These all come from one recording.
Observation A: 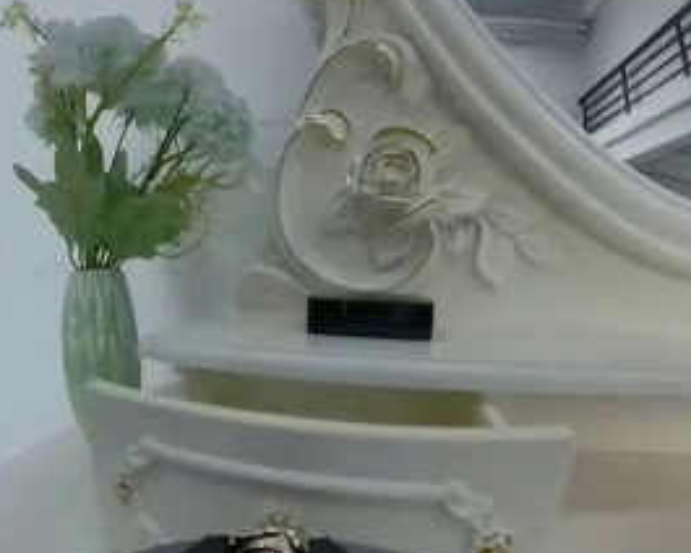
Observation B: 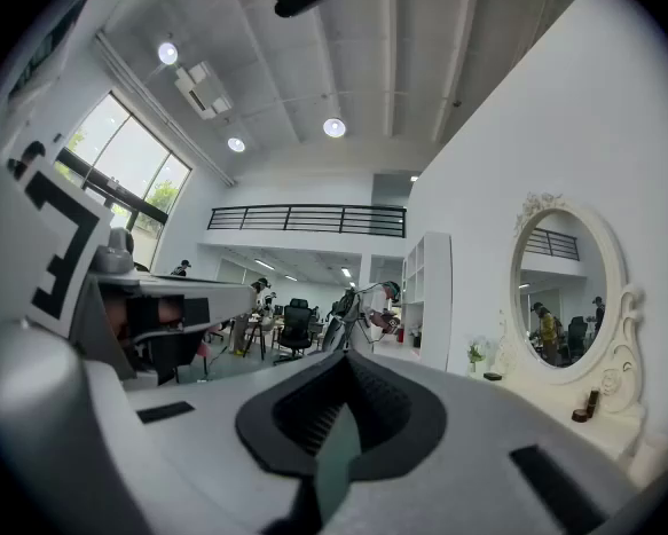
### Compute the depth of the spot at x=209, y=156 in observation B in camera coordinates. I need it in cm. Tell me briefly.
Around 440.9 cm.

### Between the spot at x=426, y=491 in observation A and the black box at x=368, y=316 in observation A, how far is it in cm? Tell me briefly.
It's about 10.0 cm.

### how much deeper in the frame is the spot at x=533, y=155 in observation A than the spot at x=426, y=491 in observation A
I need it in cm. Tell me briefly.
It's 15.7 cm farther away.

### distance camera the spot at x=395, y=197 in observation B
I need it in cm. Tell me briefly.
Approximately 443.2 cm.

